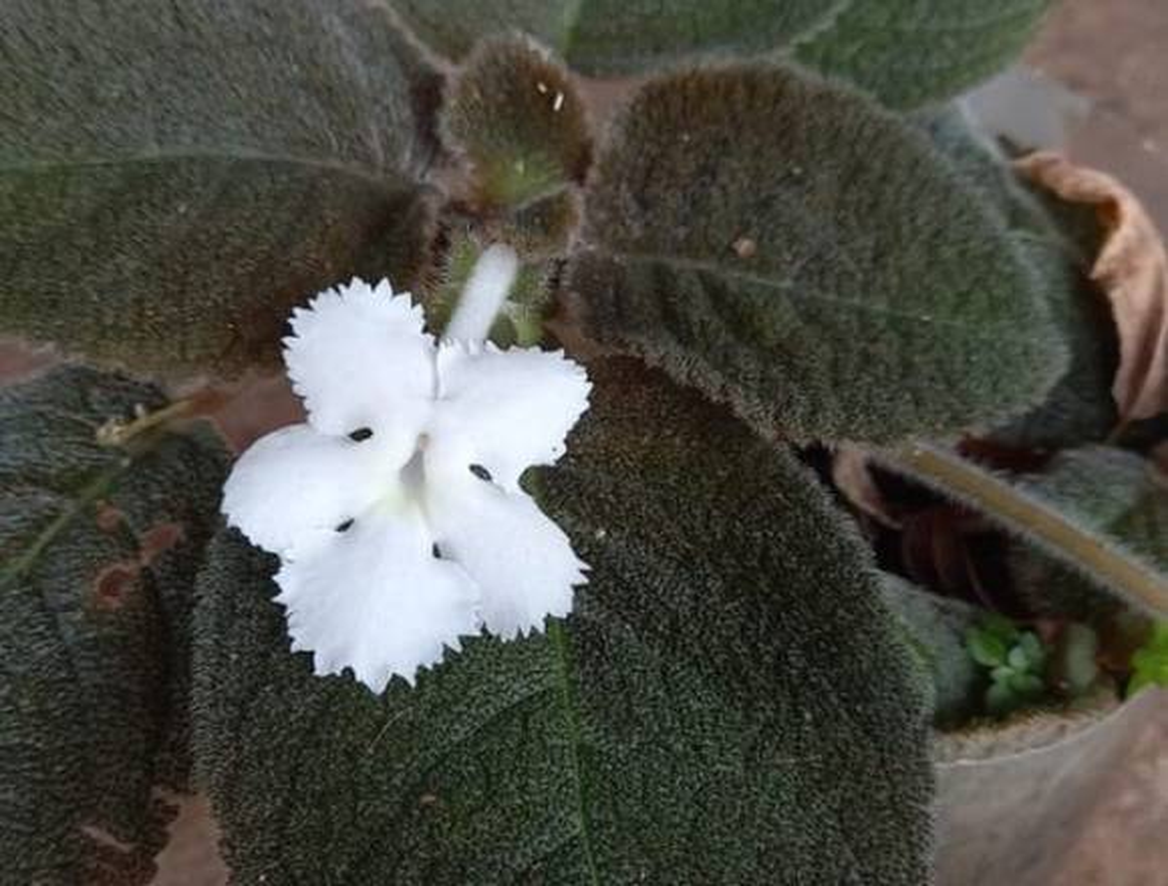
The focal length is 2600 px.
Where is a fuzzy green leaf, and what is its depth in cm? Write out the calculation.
Position in the image: (804, 264)
Edge pixels: (599, 164), (1054, 377)
Apparent size = √((1054 − 599)² + (377 − 164)²) = 502 px
Physical size ≈ 4.7 cm
Depth = focal length × physical size ÷ apparent size = 2600 × 4.7 ÷ 502 = 24.3 cm
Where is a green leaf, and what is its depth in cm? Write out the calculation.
Position in the image: (607, 699)
Edge pixels: (202, 766), (897, 639)
Apparent size = √((897 − 202)² + (766 − 639)²) = 707 px
Physical size ≈ 6.2 cm
Depth = focal length × physical size ÷ apparent size = 2600 × 6.2 ÷ 707 = 22.8 cm
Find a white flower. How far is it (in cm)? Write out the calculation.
Position in the image: (409, 482)
Edge pixels: (377, 687), (486, 252)
Apparent size = √((486 − 377)² + (687 − 252)²) = 448 px
Physical size ≈ 3.8 cm
Depth = focal length × physical size ÷ apparent size = 2600 × 3.8 ÷ 448 = 22.1 cm
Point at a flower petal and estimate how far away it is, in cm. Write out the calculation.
Position in the image: (377, 601)
Edge pixels: (276, 599), (478, 601)
Apparent size = √((478 − 276)² + (601 − 599)²) = 202 px
Physical size ≈ 1.7 cm
Depth = focal length × physical size ÷ apparent size = 2600 × 1.7 ÷ 202 = 21.9 cm
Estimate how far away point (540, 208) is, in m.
0.250
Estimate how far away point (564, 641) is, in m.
0.233
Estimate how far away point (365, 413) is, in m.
0.217
